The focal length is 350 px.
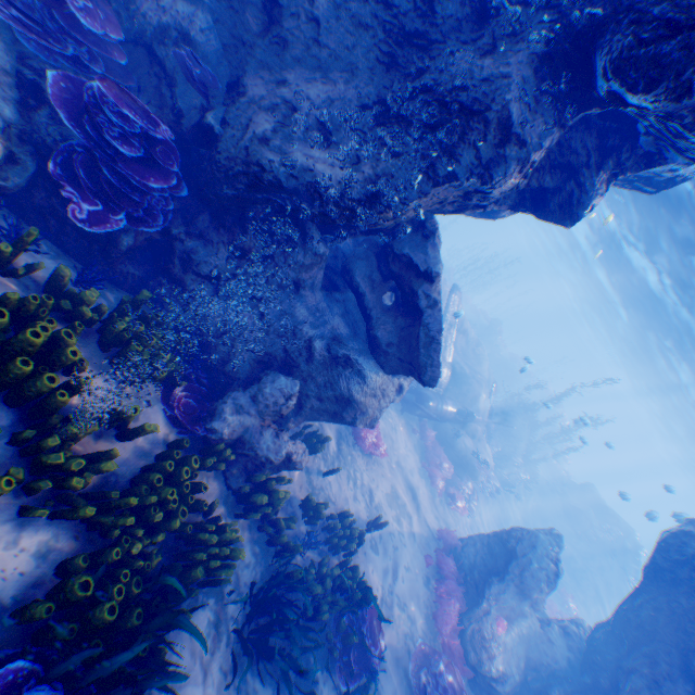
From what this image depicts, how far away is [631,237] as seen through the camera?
19578 millimetres

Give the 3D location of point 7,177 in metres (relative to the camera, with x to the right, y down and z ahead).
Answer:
(-4.54, -2.27, 4.63)

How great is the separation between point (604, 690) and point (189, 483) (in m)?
12.8

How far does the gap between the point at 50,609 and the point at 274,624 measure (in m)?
3.81

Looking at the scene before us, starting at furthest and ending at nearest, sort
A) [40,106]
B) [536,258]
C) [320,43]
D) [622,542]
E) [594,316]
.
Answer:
1. [536,258]
2. [594,316]
3. [622,542]
4. [320,43]
5. [40,106]

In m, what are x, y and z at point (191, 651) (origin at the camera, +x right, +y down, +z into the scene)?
(-2.14, 4.16, 4.76)

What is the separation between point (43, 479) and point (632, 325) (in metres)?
38.1

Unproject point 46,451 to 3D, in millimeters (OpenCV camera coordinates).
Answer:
(-3216, 1107, 3709)

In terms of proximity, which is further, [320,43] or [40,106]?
[320,43]

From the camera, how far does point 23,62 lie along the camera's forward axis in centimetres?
484

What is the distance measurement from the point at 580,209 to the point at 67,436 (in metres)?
8.36

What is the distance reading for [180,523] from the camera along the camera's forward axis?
460cm

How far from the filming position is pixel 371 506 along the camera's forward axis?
1033 cm

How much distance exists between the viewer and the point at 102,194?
4.92 metres

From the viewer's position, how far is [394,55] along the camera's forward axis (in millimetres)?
5484

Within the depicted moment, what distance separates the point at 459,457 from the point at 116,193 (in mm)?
18294

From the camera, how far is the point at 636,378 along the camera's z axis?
4112 cm

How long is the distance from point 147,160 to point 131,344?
2767mm

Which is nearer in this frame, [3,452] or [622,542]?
[3,452]

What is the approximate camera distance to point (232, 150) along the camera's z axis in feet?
17.8

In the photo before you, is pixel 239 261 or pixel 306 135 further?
pixel 239 261

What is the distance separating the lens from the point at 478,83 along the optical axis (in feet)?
15.3

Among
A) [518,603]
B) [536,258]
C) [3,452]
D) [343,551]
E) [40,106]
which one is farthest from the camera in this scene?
[536,258]
